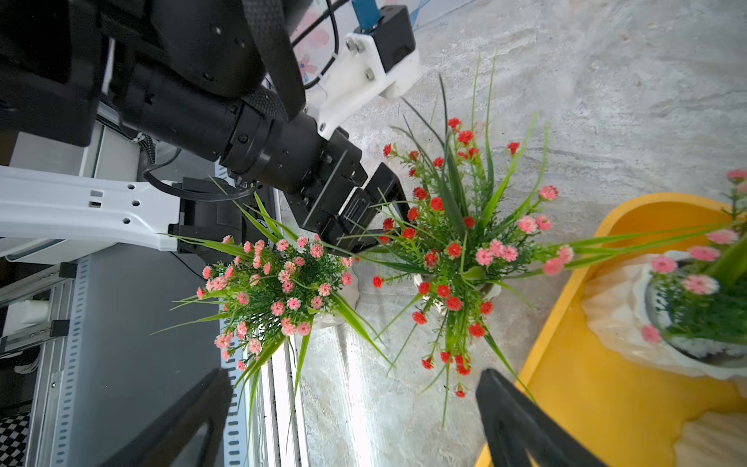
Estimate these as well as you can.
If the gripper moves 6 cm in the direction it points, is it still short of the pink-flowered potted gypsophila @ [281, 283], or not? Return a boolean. true
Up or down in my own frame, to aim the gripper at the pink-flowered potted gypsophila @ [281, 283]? down
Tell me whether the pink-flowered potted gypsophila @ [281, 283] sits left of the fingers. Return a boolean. true
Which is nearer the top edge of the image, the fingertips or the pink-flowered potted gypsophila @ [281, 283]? the pink-flowered potted gypsophila @ [281, 283]
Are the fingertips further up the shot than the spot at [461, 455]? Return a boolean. true
